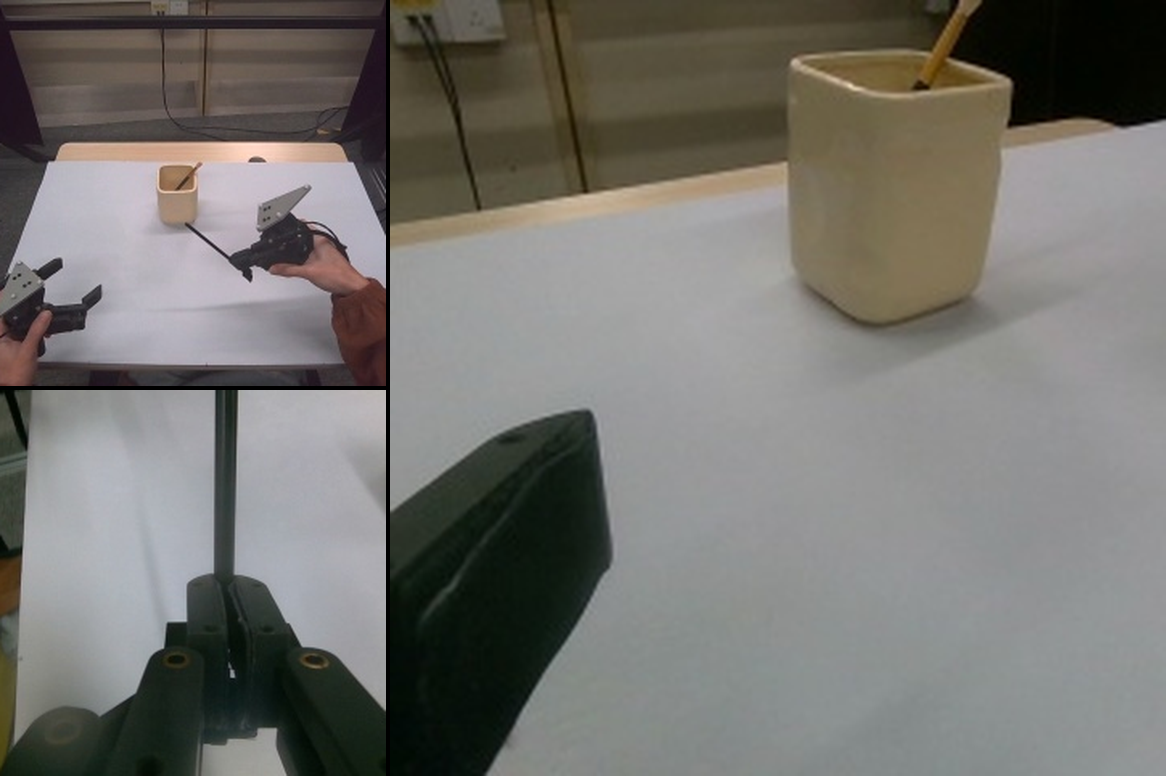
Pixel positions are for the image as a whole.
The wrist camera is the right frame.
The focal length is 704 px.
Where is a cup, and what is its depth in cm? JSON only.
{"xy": [895, 179], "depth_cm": 29.4}
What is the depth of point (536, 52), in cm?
127.6
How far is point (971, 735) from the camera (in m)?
0.181
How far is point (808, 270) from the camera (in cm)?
35.3
